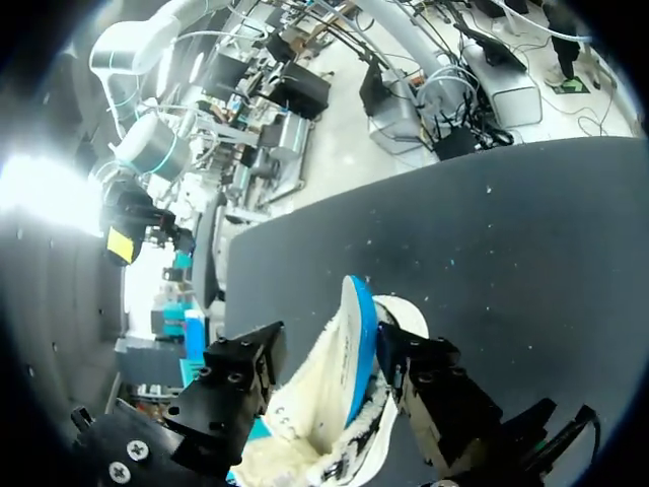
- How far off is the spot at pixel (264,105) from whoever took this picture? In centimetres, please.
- 215.9 centimetres
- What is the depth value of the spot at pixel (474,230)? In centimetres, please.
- 13.7 centimetres
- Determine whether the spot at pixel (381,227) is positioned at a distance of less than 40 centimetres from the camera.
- yep
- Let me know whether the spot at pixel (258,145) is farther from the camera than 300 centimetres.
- nope
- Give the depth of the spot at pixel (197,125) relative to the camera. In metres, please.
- 1.444 metres
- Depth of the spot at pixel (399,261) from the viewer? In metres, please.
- 0.186 metres
